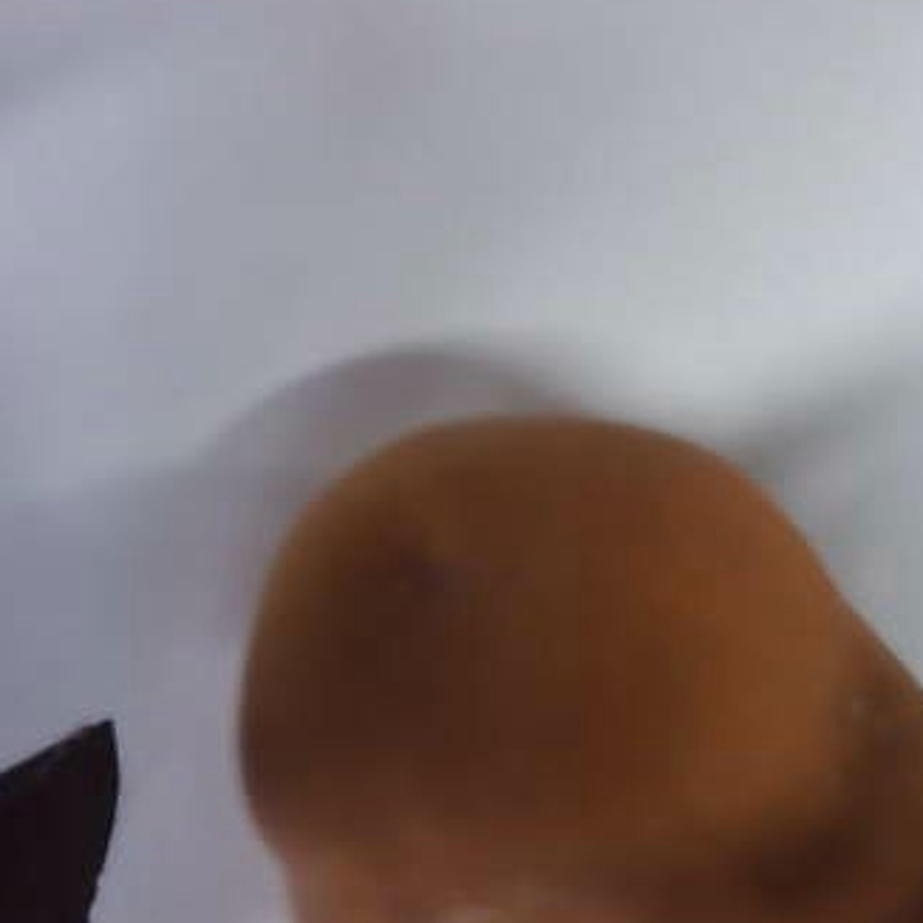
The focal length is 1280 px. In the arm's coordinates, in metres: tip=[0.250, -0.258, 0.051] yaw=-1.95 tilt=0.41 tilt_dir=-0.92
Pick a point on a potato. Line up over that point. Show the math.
Potato: at (607, 799)
Going straight down, the gripper lands at: (555, 763)
Offset right in the image ≈ -0.003 m
Offset up in the image ≈ 0.004 m
Image right, in the arm's axes = (cos(yaw), sin(yaw)) = (cos(-1.95), sin(-1.95)) = (-0.370, -0.929)
Image up, in the arm's axes = (-sin(yaw), cos(yaw)) = (0.929, -0.370)
Move = offset right × image right + offset up × image up = -0.003 × (-0.370, -0.929) + 0.004 × (0.929, -0.370) = (0.005, 0.001) m
Goal = tip + move = (0.250, -0.258) + (0.005, 0.001) = (0.255, -0.257) m
Distance to move = √(0.005² + 0.001²) = 0.005 m
Lined up to begin with (within 0.02 m)? 0.005 < 0.02, so yes
